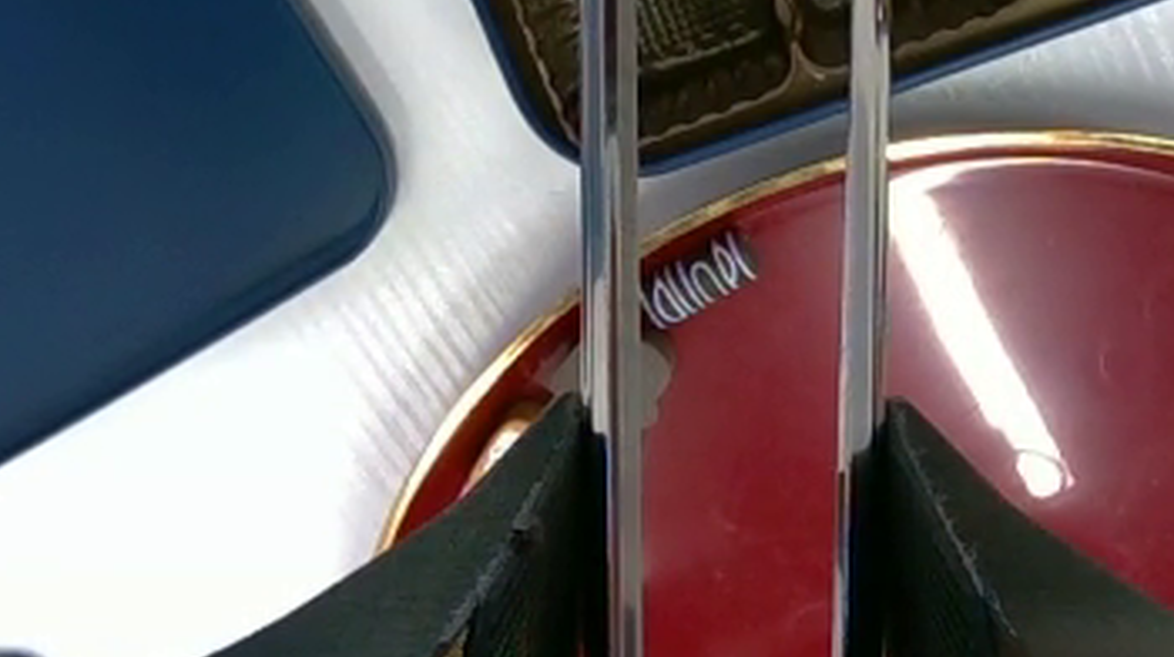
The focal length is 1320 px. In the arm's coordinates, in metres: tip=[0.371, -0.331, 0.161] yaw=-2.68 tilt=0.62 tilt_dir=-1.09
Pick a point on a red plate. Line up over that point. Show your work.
Red plate: at (1088, 343)
Where the gripper would land: (745, 213)
Error right in the picture ≈ 0.077 m
Error up in the picture ≈ -0.034 m
Picture right, in the arm's axes = (cos(yaw), sin(yaw)) = (cos(-2.68), sin(-2.68)) = (-0.895, -0.445)
Picture up, in the arm's axes = (-sin(yaw), cos(yaw)) = (0.445, -0.895)
Move = error right * picture right + error up * picture up = 0.077 * (-0.895, -0.445) + (-0.034) * (0.445, -0.895) = (-0.084, -0.004) m
Goal = tip + move = (0.371, -0.331) + (-0.084, -0.004) = (0.287, -0.335) m
Distance to move = sqrt((-0.084)^2 + (-0.004)^2) = 0.084 m
Lined up before moving (within 0.02 m)? 0.084 >= 0.02, so no
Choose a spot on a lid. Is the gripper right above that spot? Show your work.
Lid: at (25, 129)
Where the gripper would land: (745, 213)
Error right in the picture ≈ -0.158 m
Error up in the picture ≈ 0.013 m
Picture right, in the arm's axes = (cos(yaw), sin(yaw)) = (cos(-2.68), sin(-2.68)) = (-0.895, -0.445)
Picture up, in the arm's axes = (-sin(yaw), cos(yaw)) = (0.445, -0.895)
Move = error right * picture right + error up * picture up = -0.158 * (-0.895, -0.445) + 0.013 * (0.445, -0.895) = (0.147, 0.059) m
Goal = tip + move = (0.371, -0.331) + (0.147, 0.059) = (0.518, -0.272) m
Distance to move = sqrt(0.147^2 + 0.059^2) = 0.158 m
Lined up (within 0.02 m)? 0.158 >= 0.02, so no
